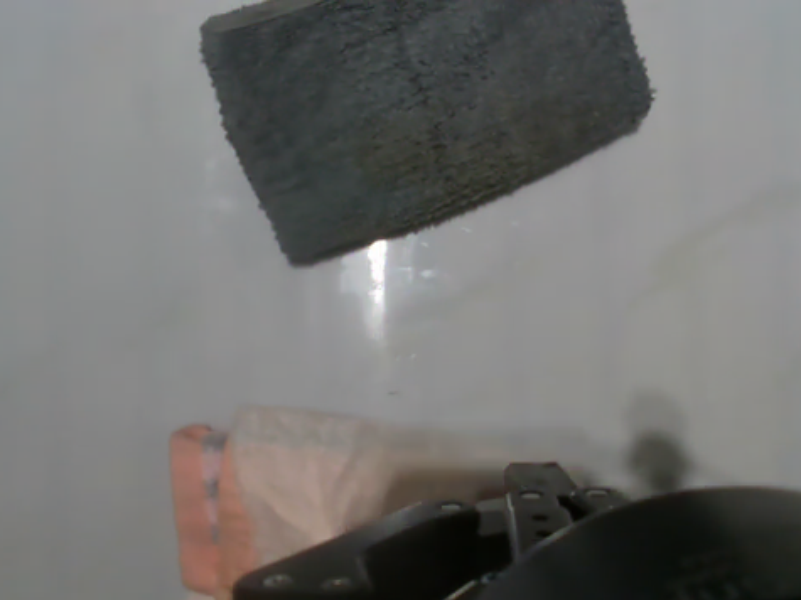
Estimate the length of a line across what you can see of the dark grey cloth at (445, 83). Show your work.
Actual size ≈ 18.6 cm
Endpoints: (236, 148), (627, 27)
Size in pixels = sqrt((627 - 236)^2 + (148 - 27)^2) = 409 px
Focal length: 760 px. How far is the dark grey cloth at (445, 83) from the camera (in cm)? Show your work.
Depth = focal length * actual size / size in pixels = 760 * 18.6 / 409 = 34.6 cm
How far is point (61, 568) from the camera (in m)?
0.37
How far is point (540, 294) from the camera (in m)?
0.38
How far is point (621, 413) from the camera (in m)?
0.38
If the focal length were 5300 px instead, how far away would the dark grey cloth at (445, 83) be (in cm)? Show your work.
Depth = focal length * actual size / size in pixels = 5300 * 18.6 / 409 = 241.0 cm
